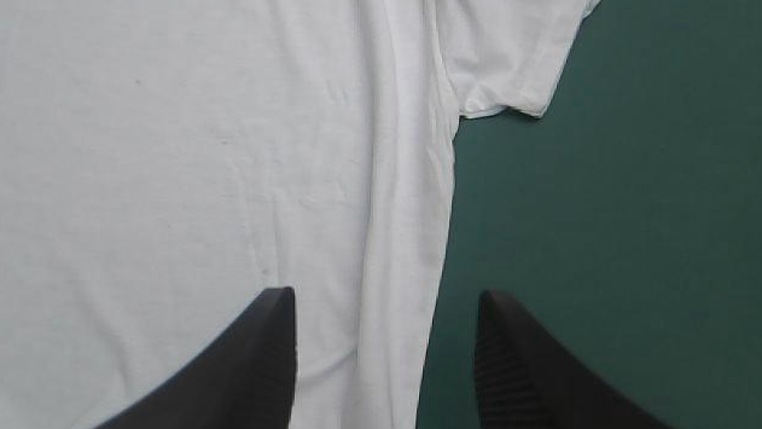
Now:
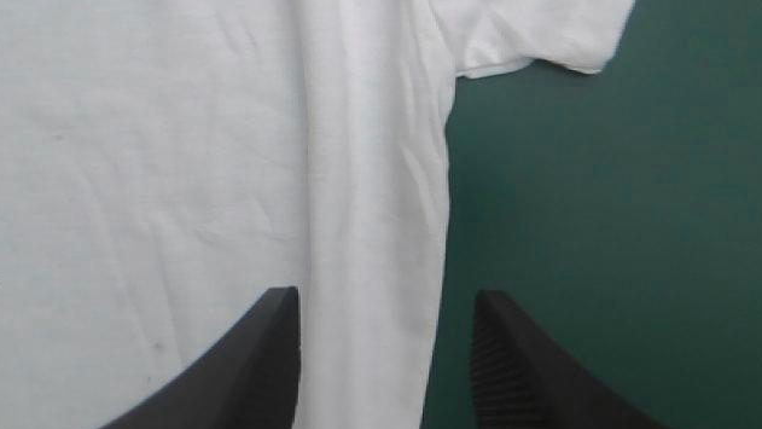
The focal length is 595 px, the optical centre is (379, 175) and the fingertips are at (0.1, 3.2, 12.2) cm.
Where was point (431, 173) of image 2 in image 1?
[444, 163]
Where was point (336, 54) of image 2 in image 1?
[392, 99]
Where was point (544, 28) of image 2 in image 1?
[509, 90]
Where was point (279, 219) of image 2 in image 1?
[350, 194]
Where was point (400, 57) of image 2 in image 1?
[429, 100]
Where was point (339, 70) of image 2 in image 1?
[394, 107]
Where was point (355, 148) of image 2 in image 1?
[400, 154]
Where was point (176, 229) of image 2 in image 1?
[287, 198]
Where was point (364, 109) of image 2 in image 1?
[406, 133]
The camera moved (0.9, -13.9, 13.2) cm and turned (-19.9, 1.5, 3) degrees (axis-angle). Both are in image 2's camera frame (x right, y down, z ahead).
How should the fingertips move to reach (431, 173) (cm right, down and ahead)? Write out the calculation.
Same point in image 1: (444, 163)
Lens distortion: small
With the camera's turn undone = (444, 163) rotated by (19.9, -1.5, -3) degrees = (426, -57)
Shift in y = -57 − 173 = -230 px
Pixels from centre = -57 − 175 = -232 px
Depth = (focal length × move down − pixels from centre × move ahead) ÷ shift = (595 × (-13.9) − (-232) × 13.2) ÷ (-230) = (-8270.5 − (-3062.4)) ÷ (-230) = -5208.1 ÷ (-230) = 22.6 cm
Right of the camera = (x − centre x) × depth ÷ focal length = (431 − 379) × 22.6 ÷ 595 = 2.0 cm
Down from the camera = (y − centre y) × depth ÷ focal length = (173 − 175) × 22.6 ÷ 595 = -0.1 cm
From the fingertips = (right, down, depth) − fingertips = (2.0, -0.1, 22.6) − (0.1, 3.2, 12.2) = (1.9, -3.3, 10.4) cm
Would closing now pinch that exact spot? no
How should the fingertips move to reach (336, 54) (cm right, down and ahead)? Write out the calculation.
Same point in image 1: (392, 99)
Lens distortion: small
With the camera's turn undone = (392, 99) rotated by (19.9, -1.5, -3) degrees = (367, -131)
Shift in y = -131 − 54 = -185 px
Pixels from centre = -131 − 175 = -306 px
Depth = (focal length × move down − pixels from centre × move ahead) ÷ shift = (595 × (-13.9) − (-306) × 13.2) ÷ (-185) = (-8270.5 − (-4039.2)) ÷ (-185) = -4231.3 ÷ (-185) = 22.9 cm
Right of the camera = (x − centre x) × depth ÷ focal length = (336 − 379) × 22.9 ÷ 595 = -1.7 cm
Down from the camera = (y − centre y) × depth ÷ focal length = (54 − 175) × 22.9 ÷ 595 = -4.7 cm
From the fingertips = (right, down, depth) − fingertips = (-1.7, -4.7, 22.9) − (0.1, 3.2, 12.2) = (-1.8, -7.9, 10.7) cm
Would closing now pinch that exact spot? no
